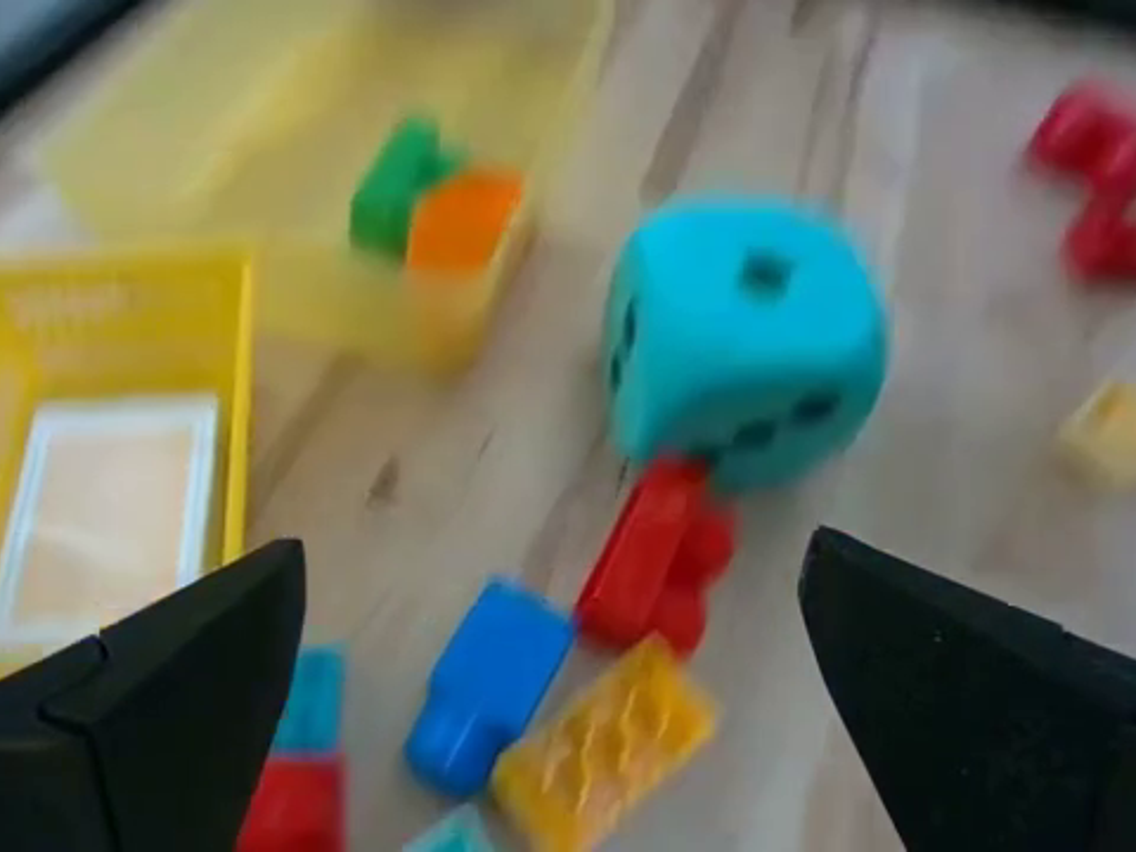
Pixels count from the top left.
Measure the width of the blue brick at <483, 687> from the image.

3.2 centimeters

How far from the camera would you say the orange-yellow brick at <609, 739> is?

23.0 centimeters

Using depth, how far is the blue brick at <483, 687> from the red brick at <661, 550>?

7.4 centimeters

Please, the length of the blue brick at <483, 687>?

6.4 centimeters

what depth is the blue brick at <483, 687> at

22.5 centimeters

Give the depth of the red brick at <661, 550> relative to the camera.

25.2 centimeters

